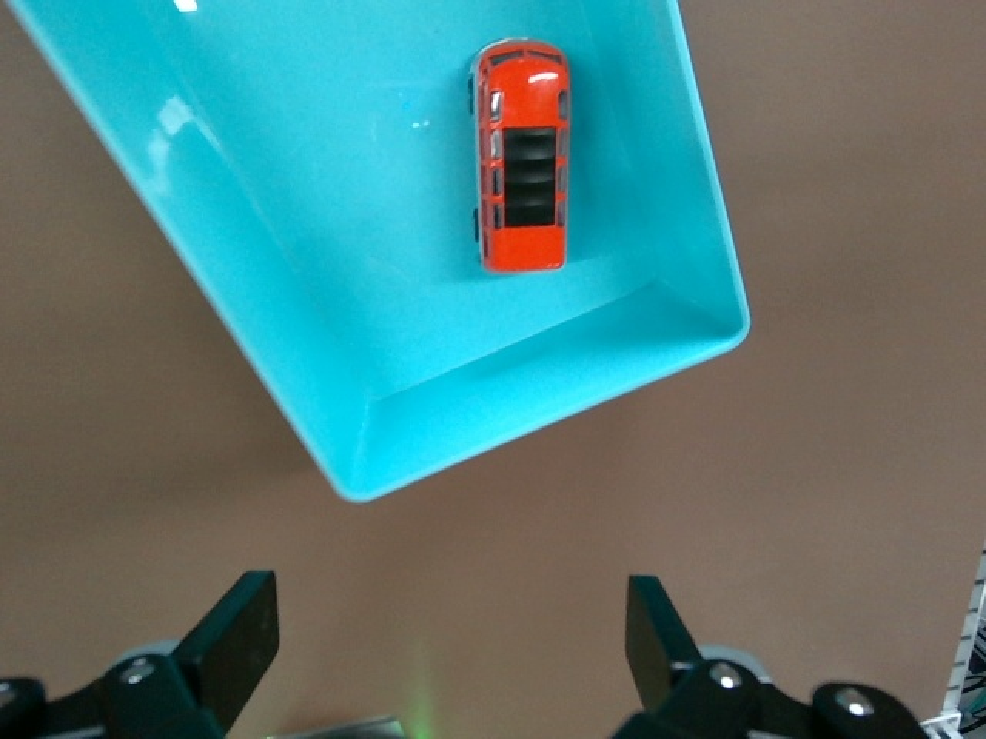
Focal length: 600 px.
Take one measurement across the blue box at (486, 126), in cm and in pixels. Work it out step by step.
True span ≈ 24.2 cm
Endpoints: (180, 254), (686, 43)
Span in pixels = √((686 − 180)² + (254 − 43)²) = 548 px
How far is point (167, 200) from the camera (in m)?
0.265
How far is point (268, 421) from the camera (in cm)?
41.3
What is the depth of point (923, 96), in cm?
37.7
